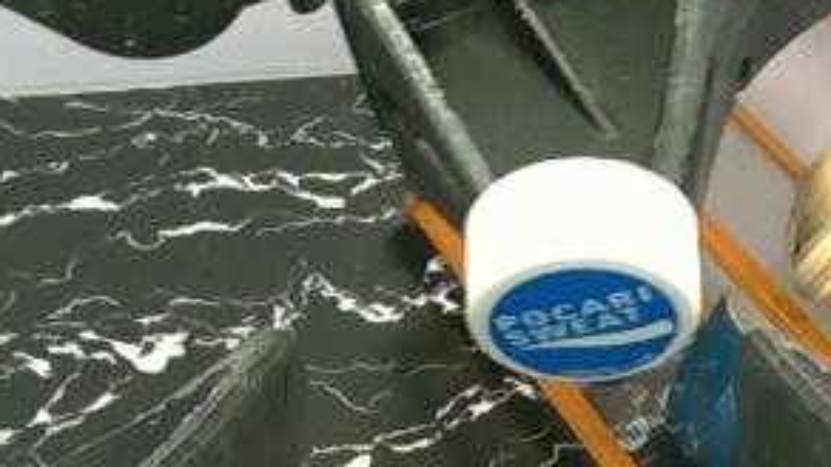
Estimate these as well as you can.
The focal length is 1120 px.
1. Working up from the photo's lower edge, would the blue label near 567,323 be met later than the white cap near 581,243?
No.
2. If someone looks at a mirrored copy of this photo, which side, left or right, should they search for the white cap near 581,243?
Left.
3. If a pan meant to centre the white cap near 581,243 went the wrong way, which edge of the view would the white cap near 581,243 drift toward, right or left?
Right.
